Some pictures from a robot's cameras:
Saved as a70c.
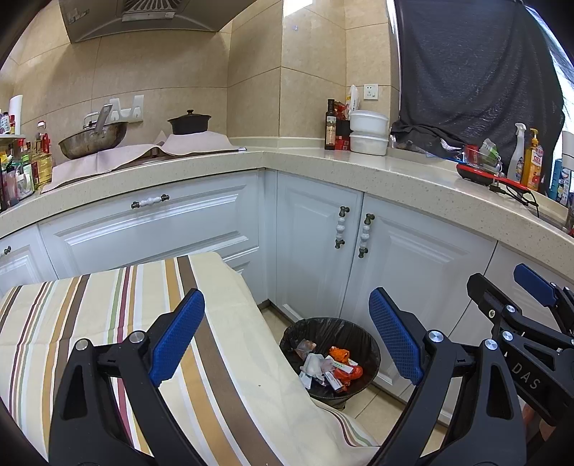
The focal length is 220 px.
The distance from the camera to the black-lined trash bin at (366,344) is 21.9 inches.
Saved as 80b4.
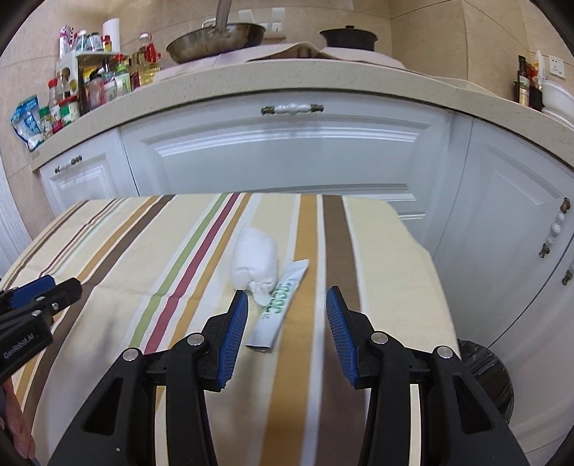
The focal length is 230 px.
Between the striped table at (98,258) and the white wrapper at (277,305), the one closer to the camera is the white wrapper.
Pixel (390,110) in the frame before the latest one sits 34.4 inches from the camera.
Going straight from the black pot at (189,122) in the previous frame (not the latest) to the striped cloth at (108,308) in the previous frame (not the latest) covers 29.3 inches.
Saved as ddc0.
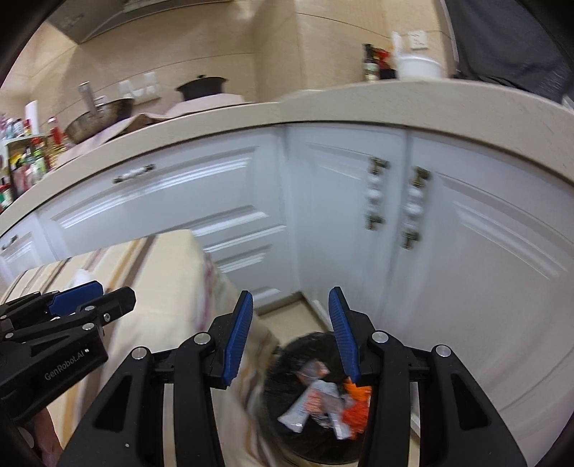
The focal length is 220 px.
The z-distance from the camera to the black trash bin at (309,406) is 12.8 inches.
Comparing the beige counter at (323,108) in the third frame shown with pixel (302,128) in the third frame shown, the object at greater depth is pixel (302,128) in the third frame shown.
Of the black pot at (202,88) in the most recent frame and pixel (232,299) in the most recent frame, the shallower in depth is pixel (232,299) in the most recent frame.
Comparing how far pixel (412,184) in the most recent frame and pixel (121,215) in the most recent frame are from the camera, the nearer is pixel (412,184) in the most recent frame.
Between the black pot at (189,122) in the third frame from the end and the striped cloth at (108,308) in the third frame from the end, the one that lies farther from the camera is the black pot.
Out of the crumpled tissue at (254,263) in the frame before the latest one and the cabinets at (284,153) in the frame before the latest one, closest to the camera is the crumpled tissue.
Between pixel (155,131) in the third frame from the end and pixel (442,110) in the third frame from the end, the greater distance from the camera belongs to pixel (155,131) in the third frame from the end.
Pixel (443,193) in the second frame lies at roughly 20.8 inches from the camera.
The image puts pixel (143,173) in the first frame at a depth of 19.7 inches.
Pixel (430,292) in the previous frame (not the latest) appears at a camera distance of 7.1 inches.
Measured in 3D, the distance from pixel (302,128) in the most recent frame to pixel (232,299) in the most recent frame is 16.6 inches.
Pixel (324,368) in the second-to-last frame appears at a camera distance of 5.3 inches.
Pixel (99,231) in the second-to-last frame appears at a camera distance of 11.8 inches.
